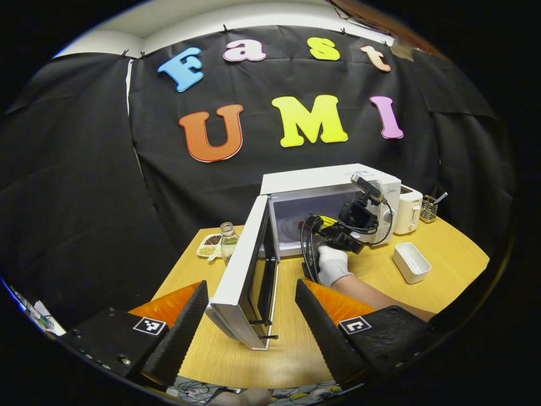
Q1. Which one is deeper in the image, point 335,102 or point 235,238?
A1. point 335,102

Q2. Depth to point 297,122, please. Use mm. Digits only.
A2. 743

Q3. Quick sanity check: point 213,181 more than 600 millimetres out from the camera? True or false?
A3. True.

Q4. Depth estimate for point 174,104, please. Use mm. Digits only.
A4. 647

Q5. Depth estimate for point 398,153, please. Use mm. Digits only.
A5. 776

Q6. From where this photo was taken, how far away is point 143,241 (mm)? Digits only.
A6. 663

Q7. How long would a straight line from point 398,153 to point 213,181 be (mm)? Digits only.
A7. 989

